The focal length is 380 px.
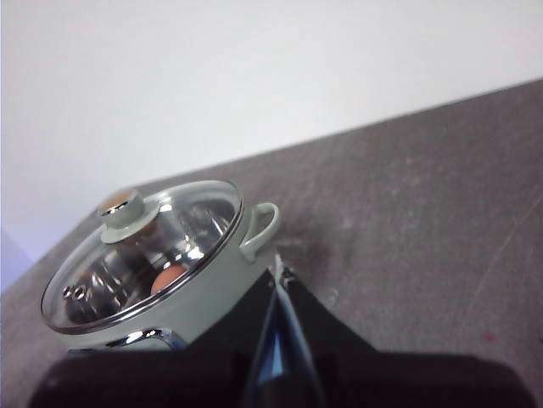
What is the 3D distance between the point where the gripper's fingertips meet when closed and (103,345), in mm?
267

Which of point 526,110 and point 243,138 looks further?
point 243,138

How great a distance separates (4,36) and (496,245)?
3.705ft

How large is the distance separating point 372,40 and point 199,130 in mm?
450

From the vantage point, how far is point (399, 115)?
76.9 centimetres

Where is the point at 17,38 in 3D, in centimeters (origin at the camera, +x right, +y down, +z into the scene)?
(-63.1, -39.7, 92.2)

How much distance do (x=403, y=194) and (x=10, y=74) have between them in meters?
1.03

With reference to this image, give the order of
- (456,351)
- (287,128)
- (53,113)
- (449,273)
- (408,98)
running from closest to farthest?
(456,351)
(449,273)
(408,98)
(287,128)
(53,113)

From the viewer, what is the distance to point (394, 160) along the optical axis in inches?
24.77

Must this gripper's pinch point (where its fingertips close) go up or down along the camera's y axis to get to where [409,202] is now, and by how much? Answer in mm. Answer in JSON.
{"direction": "up", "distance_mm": 26}

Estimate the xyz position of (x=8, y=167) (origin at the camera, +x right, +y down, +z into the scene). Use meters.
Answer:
(-0.848, -0.110, 1.208)

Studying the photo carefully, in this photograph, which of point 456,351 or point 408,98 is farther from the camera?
point 408,98

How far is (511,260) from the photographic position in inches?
14.93

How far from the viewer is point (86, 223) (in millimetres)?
996

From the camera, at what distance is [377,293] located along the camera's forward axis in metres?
0.41

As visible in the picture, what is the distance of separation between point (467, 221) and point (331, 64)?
438mm

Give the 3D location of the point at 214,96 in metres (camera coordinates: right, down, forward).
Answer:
(-0.146, -0.241, 0.869)

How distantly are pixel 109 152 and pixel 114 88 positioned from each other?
0.20m

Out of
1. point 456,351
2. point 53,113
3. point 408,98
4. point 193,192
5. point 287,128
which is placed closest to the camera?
point 456,351

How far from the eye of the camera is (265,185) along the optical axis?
2.457ft

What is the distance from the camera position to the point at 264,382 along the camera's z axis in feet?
0.31

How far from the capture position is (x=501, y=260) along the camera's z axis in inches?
15.12

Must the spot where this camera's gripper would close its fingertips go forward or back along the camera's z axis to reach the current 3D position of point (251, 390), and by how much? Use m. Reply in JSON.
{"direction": "back", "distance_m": 0.055}

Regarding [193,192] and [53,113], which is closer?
[193,192]

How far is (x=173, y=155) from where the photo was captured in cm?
100.9

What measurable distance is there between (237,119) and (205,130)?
9.6cm

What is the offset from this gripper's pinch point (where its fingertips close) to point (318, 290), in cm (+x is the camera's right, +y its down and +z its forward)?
(4.8, 7.8, 32.0)
